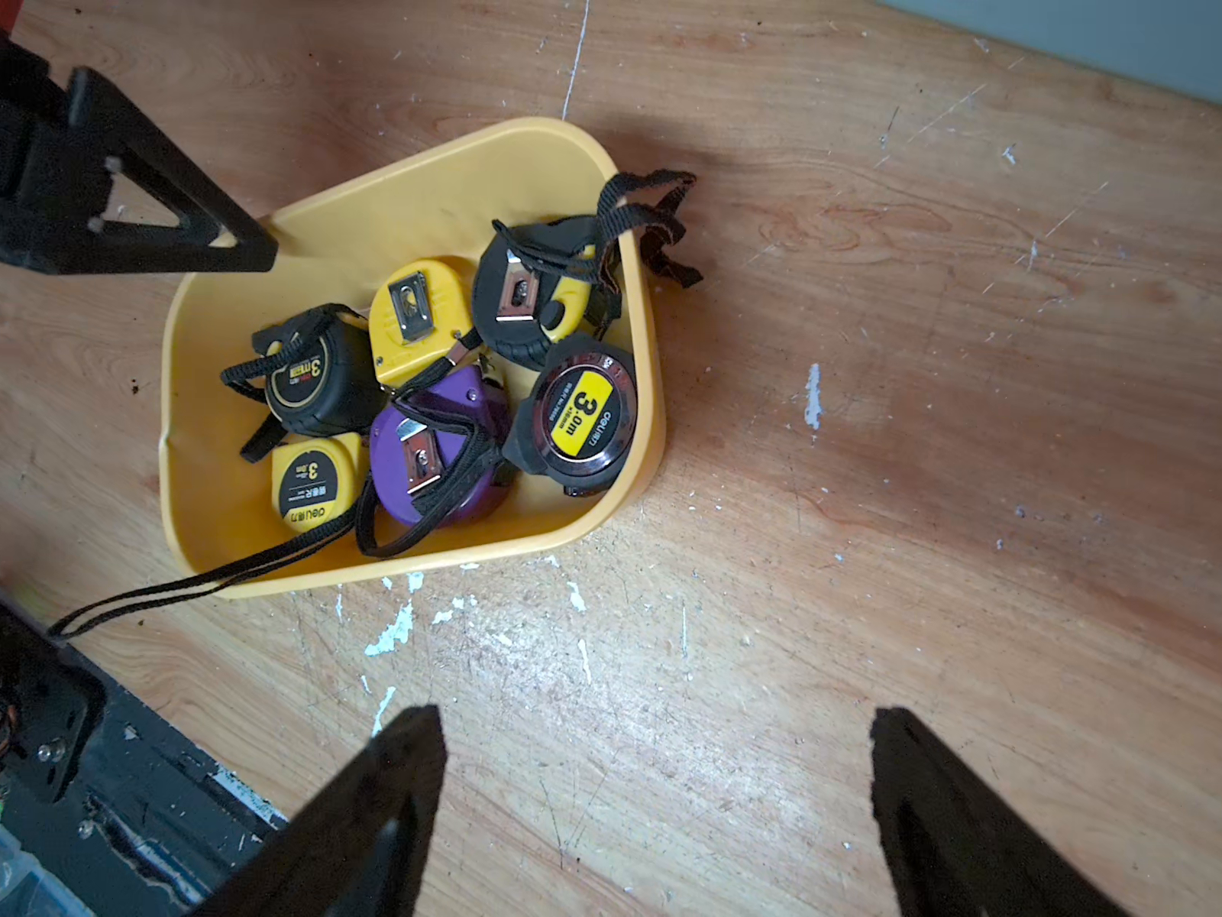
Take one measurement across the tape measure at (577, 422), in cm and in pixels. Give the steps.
True size: about 5.7 cm
Edge pixels: (550, 477), (615, 347)
Size in the image = sqrt((615 - 550)^2 + (477 - 347)^2) = 145 px
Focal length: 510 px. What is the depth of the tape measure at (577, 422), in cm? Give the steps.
Depth = focal length * true size / size in the image = 510 * 5.7 / 145 = 20.0 cm
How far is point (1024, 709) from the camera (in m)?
0.199
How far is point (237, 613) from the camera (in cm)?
30.8
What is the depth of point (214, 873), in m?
0.293
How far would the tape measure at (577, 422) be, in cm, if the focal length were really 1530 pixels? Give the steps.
Depth = focal length * true size / size in the image = 1530 * 5.7 / 145 = 60.1 cm
